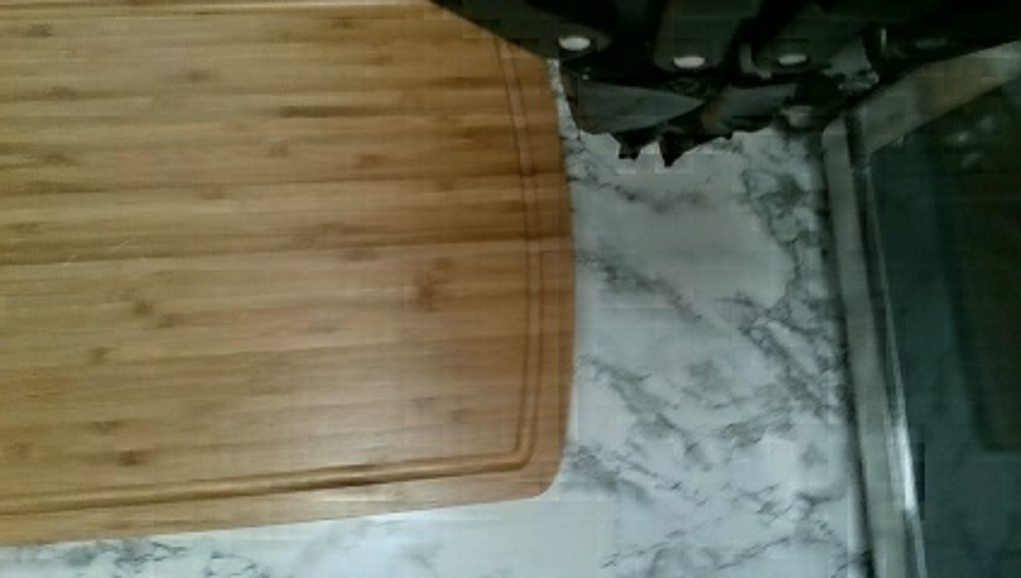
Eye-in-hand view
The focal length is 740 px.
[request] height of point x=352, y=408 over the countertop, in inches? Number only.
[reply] 0.8
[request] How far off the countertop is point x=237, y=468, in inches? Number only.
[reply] 0.7
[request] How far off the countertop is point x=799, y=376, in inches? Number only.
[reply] 0.0
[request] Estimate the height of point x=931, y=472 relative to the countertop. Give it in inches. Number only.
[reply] 1.9
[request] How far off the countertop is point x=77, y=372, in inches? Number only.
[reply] 0.7
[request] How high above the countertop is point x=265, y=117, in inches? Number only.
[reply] 0.8
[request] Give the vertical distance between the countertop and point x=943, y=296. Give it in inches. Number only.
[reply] 2.0
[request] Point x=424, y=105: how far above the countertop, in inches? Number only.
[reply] 0.7
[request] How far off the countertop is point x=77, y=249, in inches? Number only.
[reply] 0.7
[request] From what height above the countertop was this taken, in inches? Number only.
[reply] 16.0
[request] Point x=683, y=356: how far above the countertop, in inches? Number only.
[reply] 0.0
